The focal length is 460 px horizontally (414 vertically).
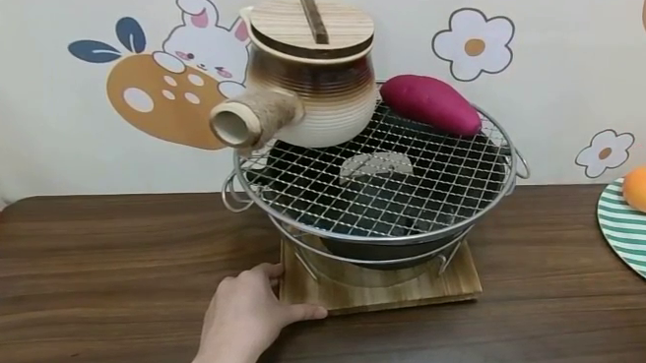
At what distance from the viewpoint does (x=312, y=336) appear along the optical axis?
477 mm

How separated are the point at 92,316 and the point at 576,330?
0.505 metres

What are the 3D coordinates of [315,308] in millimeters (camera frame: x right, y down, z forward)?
(-7, 141, 467)

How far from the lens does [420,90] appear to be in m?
0.442

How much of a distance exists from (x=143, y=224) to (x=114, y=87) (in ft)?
0.603

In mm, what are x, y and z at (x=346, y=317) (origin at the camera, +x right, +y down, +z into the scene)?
(24, 161, 488)

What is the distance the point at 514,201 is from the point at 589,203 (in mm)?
115

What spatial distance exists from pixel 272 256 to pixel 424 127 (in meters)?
0.244

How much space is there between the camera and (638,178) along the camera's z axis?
0.543 metres

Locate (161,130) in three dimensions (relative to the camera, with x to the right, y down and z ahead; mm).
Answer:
(-169, -60, 562)

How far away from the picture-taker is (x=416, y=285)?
0.483m

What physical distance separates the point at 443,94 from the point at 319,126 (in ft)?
0.413

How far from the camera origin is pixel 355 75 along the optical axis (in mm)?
410

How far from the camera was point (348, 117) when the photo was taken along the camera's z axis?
16.71 inches

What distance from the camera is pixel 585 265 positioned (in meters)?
0.510

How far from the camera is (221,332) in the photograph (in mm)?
396

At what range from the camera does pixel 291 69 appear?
400 millimetres

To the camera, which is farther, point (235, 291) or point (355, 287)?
point (355, 287)

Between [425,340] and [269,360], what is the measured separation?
0.155m
